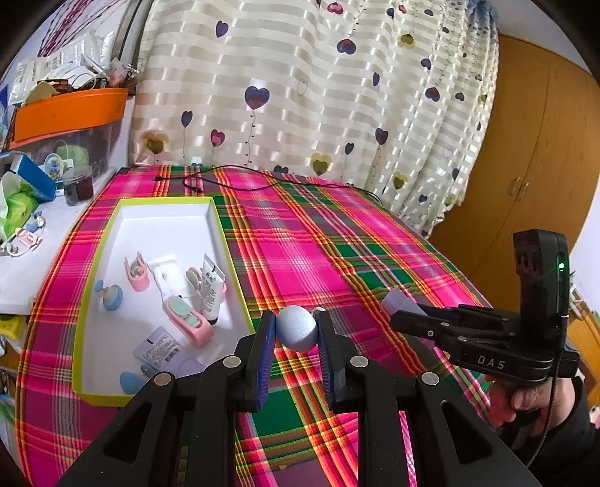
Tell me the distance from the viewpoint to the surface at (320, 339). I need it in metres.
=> 0.096 metres
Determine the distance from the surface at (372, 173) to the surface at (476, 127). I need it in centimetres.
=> 61.1 centimetres
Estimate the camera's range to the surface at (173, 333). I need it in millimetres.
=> 177 millimetres
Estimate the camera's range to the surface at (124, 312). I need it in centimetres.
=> 17.3 centimetres
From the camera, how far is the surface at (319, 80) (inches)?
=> 21.3 inches
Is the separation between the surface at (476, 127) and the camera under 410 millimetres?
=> No
